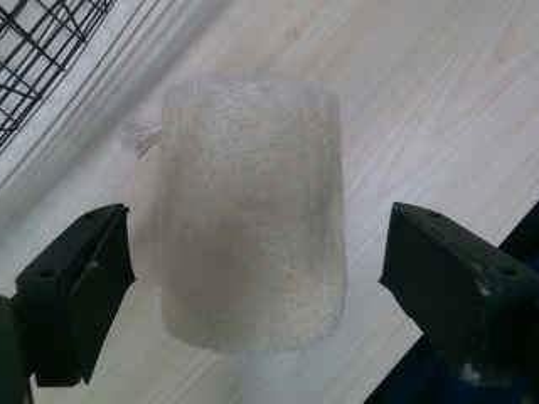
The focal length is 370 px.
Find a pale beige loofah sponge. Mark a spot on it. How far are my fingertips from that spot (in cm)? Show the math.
Where the fingertips would meet: at (255, 223), depth: about 11.2 cm
Pale beige loofah sponge: at (253, 268), depth: about 9.9 cm
Ahead = object depth - fingertip depth = 9.9 - 11.2 = -1.3 cm
Right of the fingertips: about -0.2 cm
Down from the fingertips: about 1.1 cm
Total distance = sqrt(ahead^2 + right^2 + down^2) = sqrt((-1.3)^2 + (-0.2)^2 + 1.1^2) = 1.7 cm
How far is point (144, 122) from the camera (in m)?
0.14
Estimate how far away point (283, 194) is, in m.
0.10
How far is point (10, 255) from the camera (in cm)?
14.5
